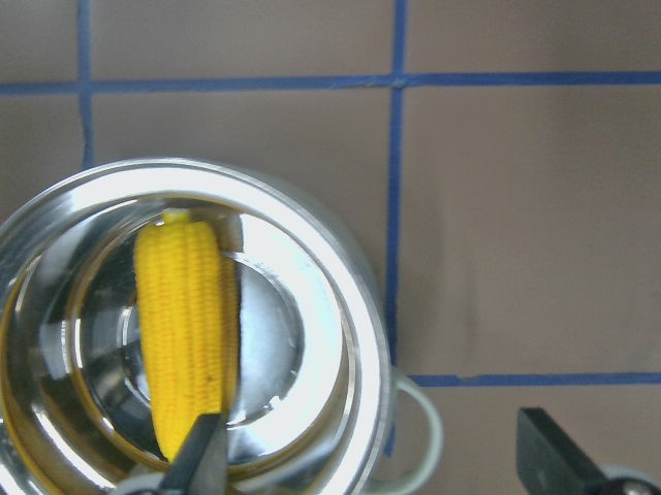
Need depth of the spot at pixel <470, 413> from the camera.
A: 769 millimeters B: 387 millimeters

B: 387 millimeters

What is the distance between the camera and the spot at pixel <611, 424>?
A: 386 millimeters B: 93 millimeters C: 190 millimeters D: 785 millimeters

A: 386 millimeters

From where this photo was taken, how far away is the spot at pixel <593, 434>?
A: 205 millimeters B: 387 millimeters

B: 387 millimeters

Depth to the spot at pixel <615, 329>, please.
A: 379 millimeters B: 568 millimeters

A: 379 millimeters

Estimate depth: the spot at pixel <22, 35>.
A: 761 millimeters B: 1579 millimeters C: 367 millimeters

C: 367 millimeters

